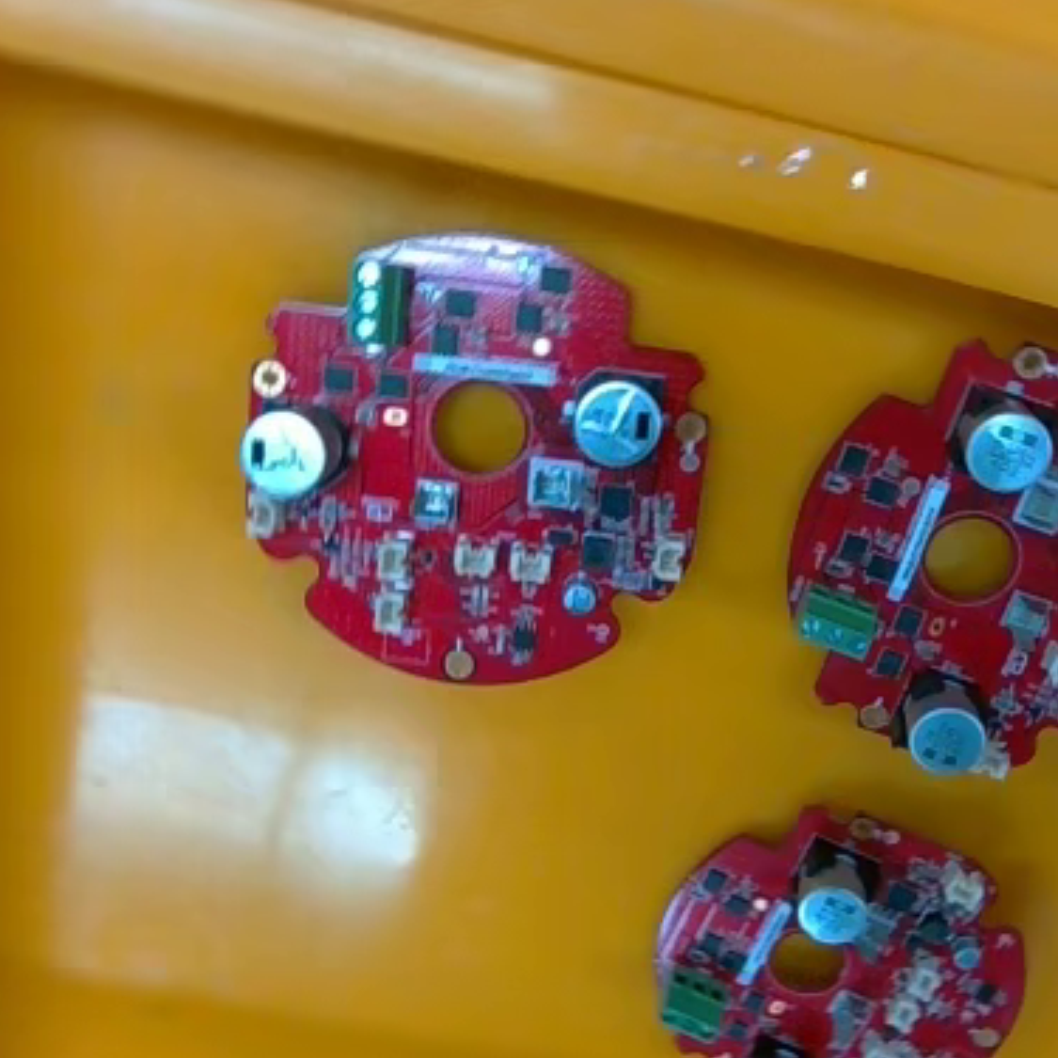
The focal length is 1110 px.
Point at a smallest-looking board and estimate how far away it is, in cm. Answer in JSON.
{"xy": [839, 971], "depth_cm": 28.3}
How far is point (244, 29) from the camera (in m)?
0.142
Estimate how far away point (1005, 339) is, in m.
0.219
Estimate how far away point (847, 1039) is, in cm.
28.2
